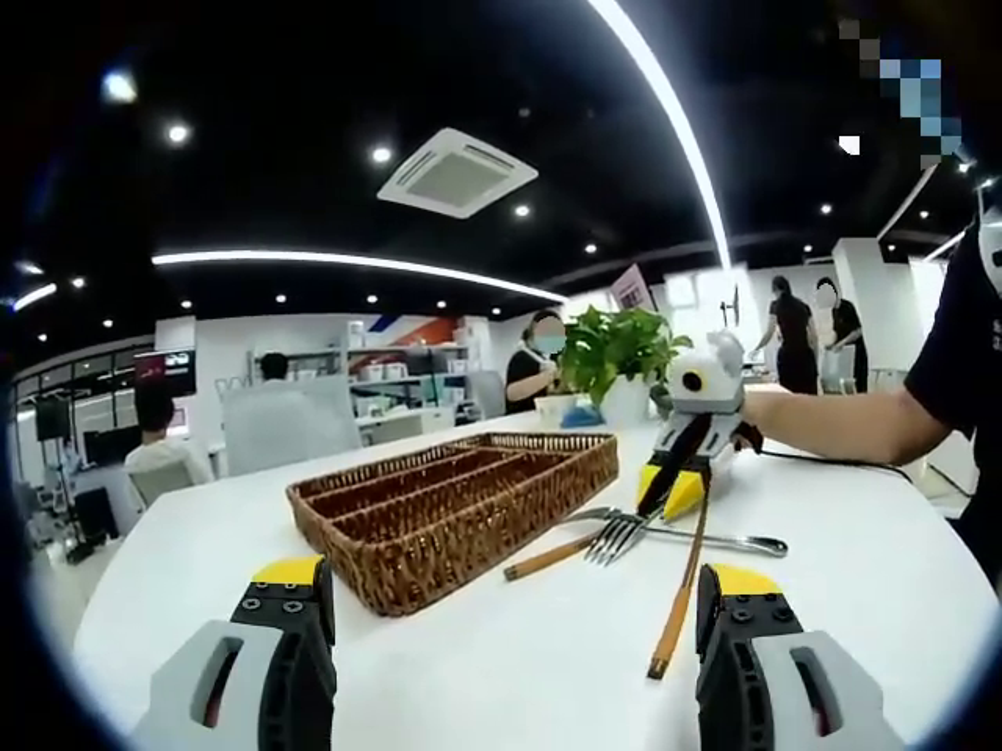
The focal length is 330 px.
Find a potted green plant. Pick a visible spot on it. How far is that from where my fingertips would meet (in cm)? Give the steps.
Where the fingertips would meet: at (512, 532), depth ≈ 12.4 cm
Potted green plant: at (620, 352), depth ≈ 74.8 cm
Ahead = object depth - fingertip depth = 74.8 - 12.4 = 62.4 cm
Right of the fingertips ≈ 24.2 cm
Down from the fingertips ≈ -17.2 cm
Total distance = sqrt(ahead^2 + right^2 + down^2) = sqrt(62.4^2 + 24.2^2 + (-17.2)^2) = 69.1 cm
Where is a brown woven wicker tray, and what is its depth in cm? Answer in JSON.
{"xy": [489, 477], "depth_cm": 34.8}
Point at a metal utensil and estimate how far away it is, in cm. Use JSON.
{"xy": [771, 546], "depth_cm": 16.3}
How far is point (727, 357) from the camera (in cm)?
27.8
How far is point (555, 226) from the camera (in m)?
3.298
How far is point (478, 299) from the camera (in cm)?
546.2
